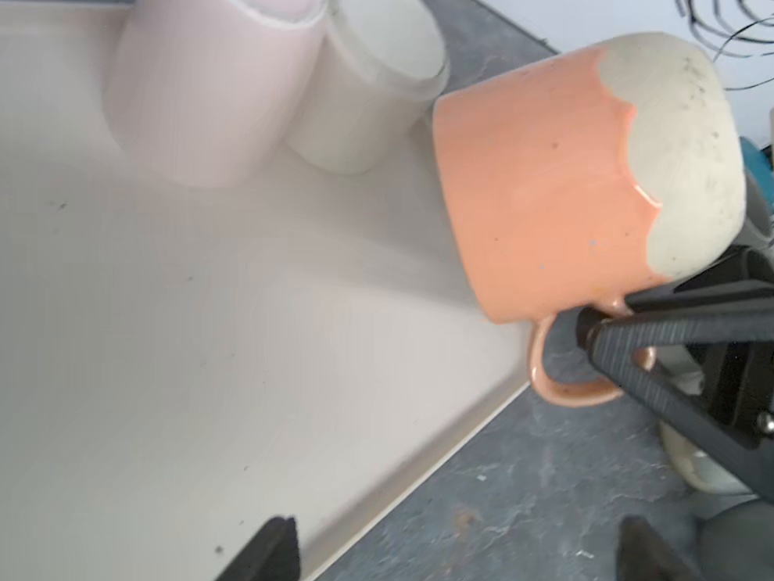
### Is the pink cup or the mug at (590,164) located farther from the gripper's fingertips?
The pink cup

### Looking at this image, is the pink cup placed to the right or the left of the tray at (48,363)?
Right

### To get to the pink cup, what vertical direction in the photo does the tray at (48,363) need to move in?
Up

